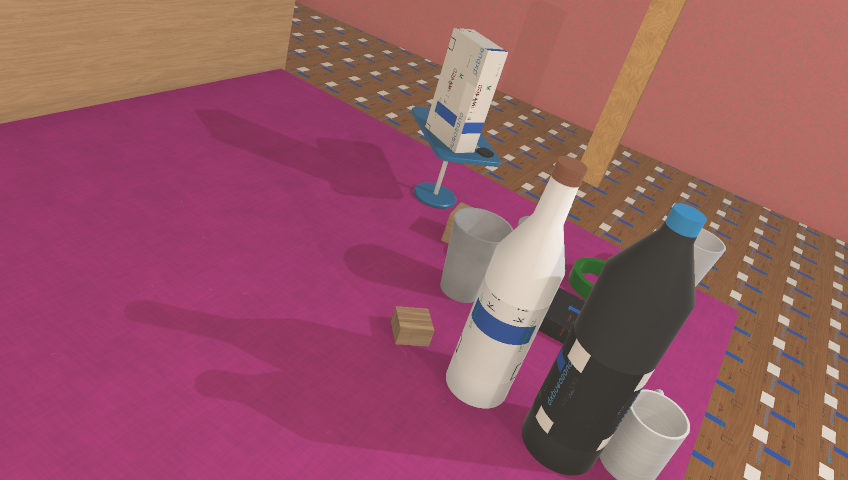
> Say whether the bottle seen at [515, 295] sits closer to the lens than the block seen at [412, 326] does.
Yes
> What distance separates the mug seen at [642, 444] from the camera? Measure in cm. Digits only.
67.5
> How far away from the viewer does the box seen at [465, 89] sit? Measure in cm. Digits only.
95.5
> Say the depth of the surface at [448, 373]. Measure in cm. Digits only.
75.9
